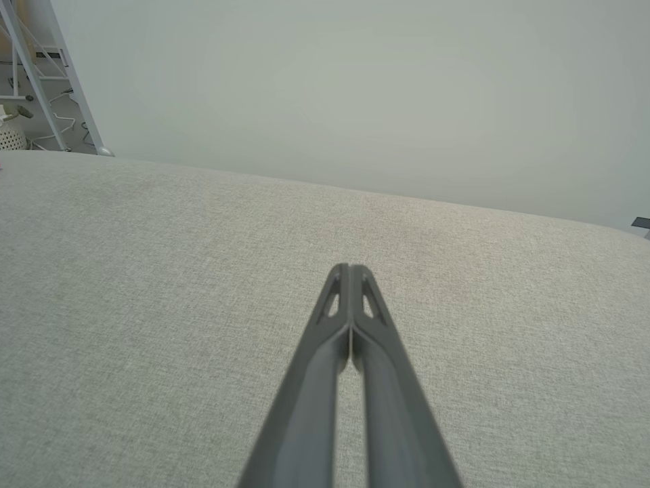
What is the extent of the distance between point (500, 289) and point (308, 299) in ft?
0.578

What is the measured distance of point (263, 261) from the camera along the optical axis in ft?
1.033

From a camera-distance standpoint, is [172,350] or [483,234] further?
[483,234]

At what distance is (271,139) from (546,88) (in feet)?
1.559

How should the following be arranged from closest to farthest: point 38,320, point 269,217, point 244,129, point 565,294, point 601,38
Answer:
point 38,320
point 565,294
point 269,217
point 601,38
point 244,129

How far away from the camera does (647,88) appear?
44.1 centimetres

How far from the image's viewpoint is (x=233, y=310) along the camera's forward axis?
0.268m

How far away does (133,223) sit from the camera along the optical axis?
0.355 meters

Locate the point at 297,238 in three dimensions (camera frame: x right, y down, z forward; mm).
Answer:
(-28, -5, 346)

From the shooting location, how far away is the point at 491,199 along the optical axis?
610 millimetres

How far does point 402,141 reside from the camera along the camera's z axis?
591mm

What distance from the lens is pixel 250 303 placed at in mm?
276

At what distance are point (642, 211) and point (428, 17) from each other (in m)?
0.496

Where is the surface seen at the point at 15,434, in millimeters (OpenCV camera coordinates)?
(-187, 115, 199)

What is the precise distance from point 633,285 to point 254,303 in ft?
1.235

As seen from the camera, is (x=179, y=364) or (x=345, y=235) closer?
(x=179, y=364)

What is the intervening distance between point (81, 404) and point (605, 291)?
1.447ft

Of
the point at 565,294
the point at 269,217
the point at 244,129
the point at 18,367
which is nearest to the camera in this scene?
the point at 18,367

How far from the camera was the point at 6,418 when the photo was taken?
8.05 inches

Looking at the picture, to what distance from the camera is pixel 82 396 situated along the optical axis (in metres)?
0.216

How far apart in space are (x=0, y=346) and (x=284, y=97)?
1.716 ft

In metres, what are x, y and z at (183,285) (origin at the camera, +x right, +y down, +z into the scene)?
(-0.120, 0.035, 0.288)
